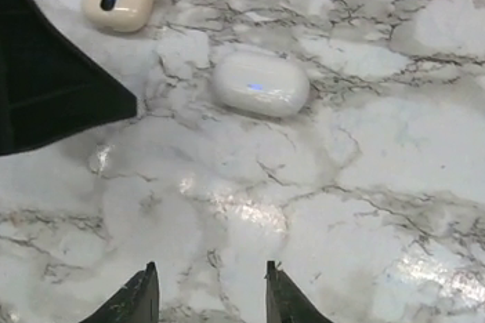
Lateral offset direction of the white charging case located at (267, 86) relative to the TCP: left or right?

Right!

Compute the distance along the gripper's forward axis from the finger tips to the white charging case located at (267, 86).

That'd be 22.6 centimetres.

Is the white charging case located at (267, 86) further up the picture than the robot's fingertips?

Yes.

